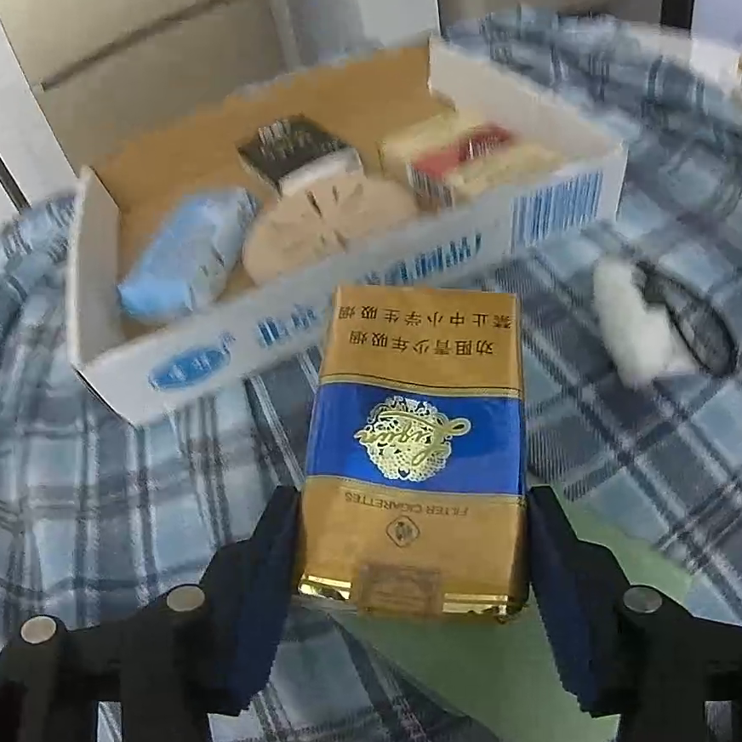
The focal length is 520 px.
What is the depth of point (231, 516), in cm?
15.7
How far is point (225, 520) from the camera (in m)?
0.157
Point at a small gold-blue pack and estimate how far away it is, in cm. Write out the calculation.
Position in the image: (415, 474)
Edge pixels: (308, 447), (524, 456)
Span in pixels = √((524 - 308)² + (456 - 447)²) = 216 px
Actual span ≈ 4.9 cm
Distance = focal length × actual span / span in pixels = 520 × 4.9 / 216 = 11.8 cm
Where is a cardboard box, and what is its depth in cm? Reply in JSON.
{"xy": [363, 101], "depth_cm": 31.6}
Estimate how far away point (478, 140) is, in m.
0.243
